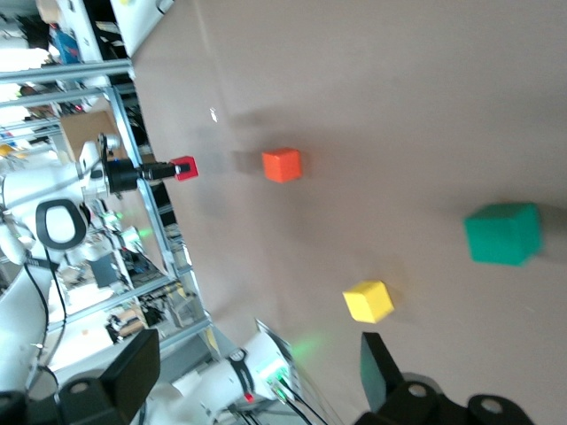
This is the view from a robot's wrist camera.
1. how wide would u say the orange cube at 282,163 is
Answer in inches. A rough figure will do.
approximately 3 in
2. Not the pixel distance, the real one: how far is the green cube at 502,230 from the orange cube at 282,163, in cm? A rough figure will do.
approximately 37 cm
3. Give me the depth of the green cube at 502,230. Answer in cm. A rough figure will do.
approximately 32 cm
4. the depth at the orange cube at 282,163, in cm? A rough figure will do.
approximately 61 cm
